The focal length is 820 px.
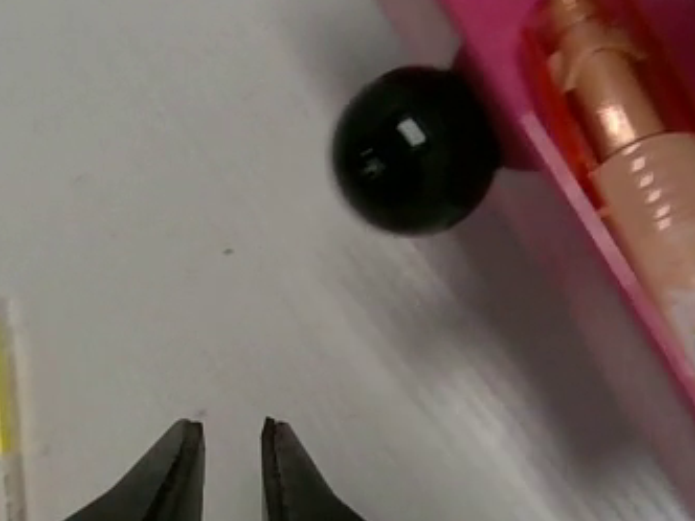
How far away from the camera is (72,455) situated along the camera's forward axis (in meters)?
0.25

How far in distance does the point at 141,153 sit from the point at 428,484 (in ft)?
0.46

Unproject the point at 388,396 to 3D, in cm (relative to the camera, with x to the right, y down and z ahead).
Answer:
(1.2, 4.0, 23.7)

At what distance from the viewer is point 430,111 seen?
0.482 feet

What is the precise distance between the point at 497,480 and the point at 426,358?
0.129ft

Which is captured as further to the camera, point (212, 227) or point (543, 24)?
point (212, 227)

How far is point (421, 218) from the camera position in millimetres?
153

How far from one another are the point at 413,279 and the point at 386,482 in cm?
6.0

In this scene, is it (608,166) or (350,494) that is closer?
(608,166)

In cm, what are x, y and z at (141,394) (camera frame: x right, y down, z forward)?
(-6.5, 4.2, 25.0)

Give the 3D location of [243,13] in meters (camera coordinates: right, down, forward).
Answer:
(-0.035, -0.081, 0.277)

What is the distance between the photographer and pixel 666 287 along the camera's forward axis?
0.14 m

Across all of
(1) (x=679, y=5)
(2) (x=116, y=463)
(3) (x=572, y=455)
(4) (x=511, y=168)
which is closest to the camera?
(4) (x=511, y=168)

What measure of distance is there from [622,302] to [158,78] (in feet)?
0.65

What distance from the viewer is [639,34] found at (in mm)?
160

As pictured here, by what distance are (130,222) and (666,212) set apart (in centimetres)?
17.2

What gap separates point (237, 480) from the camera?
0.24 m

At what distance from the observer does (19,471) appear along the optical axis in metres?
0.25

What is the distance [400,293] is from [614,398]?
0.215 ft

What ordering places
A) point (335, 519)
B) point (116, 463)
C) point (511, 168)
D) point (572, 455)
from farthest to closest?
point (116, 463), point (572, 455), point (511, 168), point (335, 519)

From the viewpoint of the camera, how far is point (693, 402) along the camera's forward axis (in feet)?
0.37

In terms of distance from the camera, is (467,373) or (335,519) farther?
(467,373)

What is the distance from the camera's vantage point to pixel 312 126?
0.26 m
